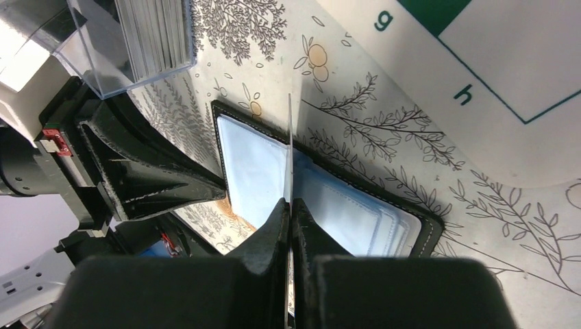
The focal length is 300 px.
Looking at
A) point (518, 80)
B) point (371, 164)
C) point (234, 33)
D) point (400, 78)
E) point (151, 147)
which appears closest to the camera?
point (518, 80)

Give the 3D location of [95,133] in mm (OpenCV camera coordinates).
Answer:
(-122, -21, 181)

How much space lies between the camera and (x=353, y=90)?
126 millimetres

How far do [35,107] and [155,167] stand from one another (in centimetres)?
7.4

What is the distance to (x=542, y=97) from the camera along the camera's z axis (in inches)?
3.24

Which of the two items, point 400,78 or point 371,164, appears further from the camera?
point 371,164

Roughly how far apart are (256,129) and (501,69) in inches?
4.87

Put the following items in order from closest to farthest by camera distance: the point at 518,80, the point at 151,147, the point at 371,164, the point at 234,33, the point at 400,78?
the point at 518,80
the point at 400,78
the point at 371,164
the point at 234,33
the point at 151,147

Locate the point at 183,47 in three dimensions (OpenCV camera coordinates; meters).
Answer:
(-0.070, -0.077, 0.188)

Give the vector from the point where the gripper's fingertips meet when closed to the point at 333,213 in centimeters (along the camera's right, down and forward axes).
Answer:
(2.3, 0.7, 1.3)

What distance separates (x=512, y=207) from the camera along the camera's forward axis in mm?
103

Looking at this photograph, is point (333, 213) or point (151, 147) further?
point (151, 147)

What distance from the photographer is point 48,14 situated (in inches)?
5.53

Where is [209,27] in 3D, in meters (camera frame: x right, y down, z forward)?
(-0.049, -0.083, 0.173)

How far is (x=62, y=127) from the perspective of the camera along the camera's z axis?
0.169m

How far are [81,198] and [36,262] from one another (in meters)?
0.307

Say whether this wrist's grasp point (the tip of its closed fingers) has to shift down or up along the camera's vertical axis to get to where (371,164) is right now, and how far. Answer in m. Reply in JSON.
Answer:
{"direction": "up", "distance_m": 0.020}

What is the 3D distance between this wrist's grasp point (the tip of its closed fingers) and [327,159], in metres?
0.031

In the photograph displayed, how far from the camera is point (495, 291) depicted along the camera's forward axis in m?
0.032

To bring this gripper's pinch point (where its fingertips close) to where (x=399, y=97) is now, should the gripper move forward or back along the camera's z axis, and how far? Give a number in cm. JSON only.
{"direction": "back", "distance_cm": 3.6}

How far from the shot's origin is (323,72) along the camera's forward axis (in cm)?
13.2

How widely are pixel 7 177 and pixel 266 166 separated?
169 mm

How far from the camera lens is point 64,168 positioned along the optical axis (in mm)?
186

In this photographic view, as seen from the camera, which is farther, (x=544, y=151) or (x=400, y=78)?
(x=400, y=78)

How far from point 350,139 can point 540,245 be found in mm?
82

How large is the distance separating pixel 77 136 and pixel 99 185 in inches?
1.54

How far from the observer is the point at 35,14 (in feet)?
0.451
